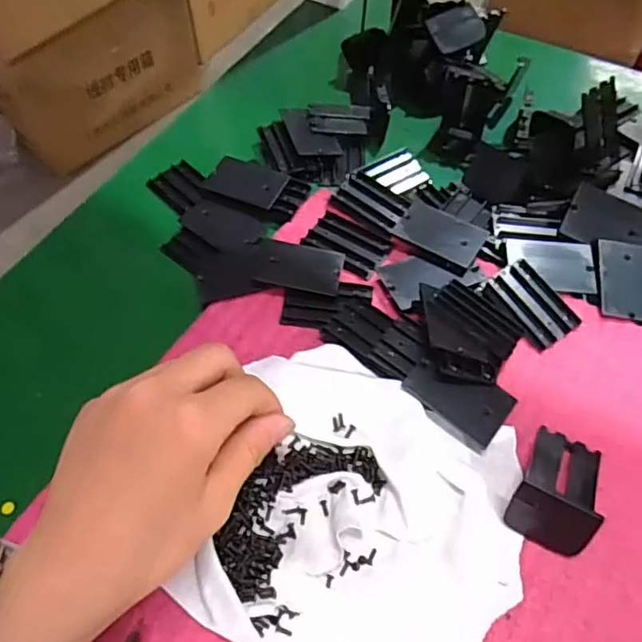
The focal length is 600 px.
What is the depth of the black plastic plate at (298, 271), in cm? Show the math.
Edges: (256, 252), (342, 269)
Actual size ≈ 5.6 cm
Apparent size = √((342 − 256)² + (269 − 252)²) = 88 px
Depth = focal length × actual size ÷ apparent size = 600 × 5.6 ÷ 88 = 38.2 cm
